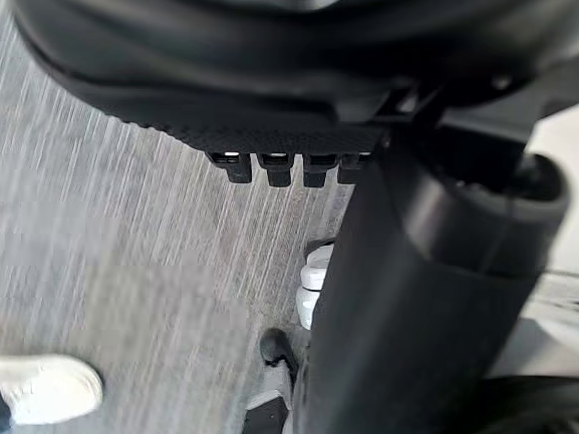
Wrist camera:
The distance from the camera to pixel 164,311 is 58 centimeters.
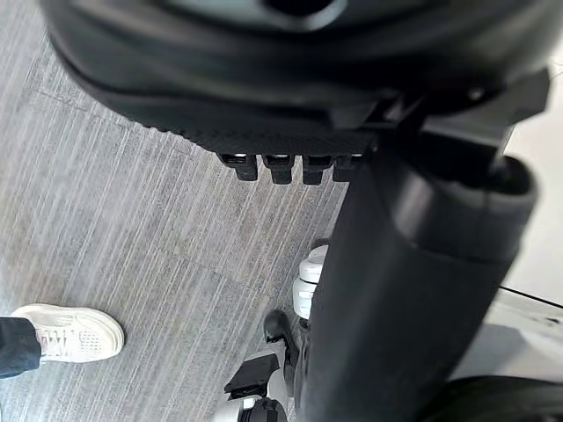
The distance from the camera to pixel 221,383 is 61 centimeters.
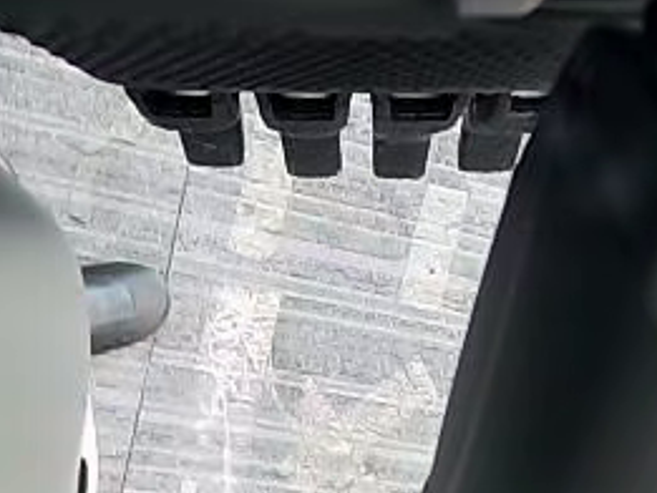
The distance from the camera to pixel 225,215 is 59 centimeters.
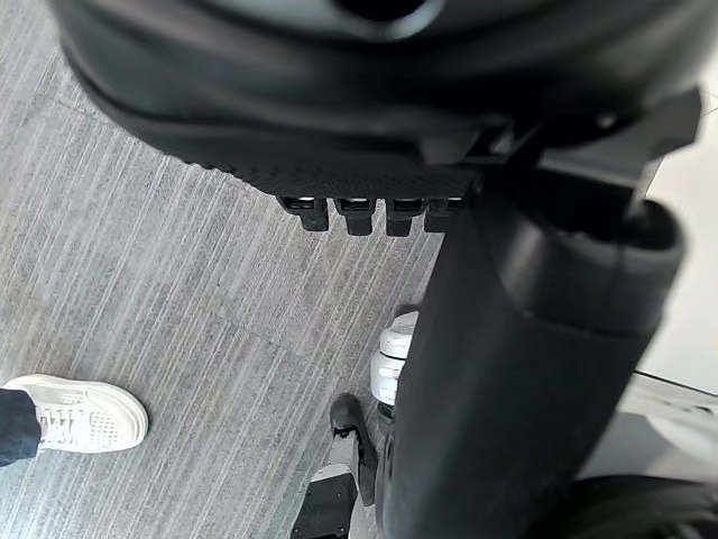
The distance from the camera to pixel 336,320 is 59 centimeters.
